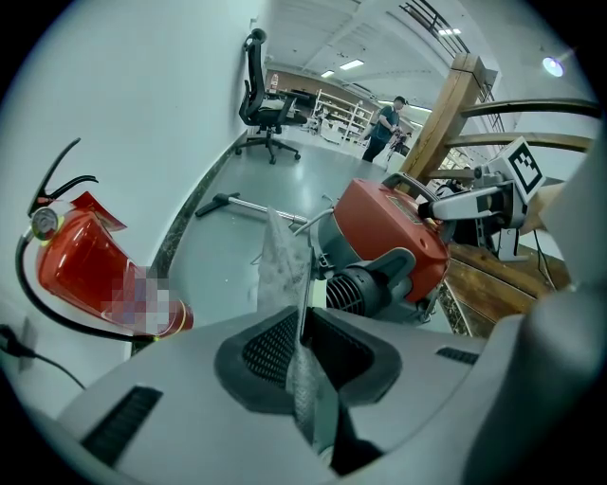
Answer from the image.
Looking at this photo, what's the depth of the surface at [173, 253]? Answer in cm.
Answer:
44.3 cm
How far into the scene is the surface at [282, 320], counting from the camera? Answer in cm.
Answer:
7.9 cm
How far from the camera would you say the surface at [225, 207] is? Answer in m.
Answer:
0.683 m
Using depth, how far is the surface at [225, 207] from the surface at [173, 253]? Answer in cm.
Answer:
34.1 cm
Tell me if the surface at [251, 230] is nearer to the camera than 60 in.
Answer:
yes
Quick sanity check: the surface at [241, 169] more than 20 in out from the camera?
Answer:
yes
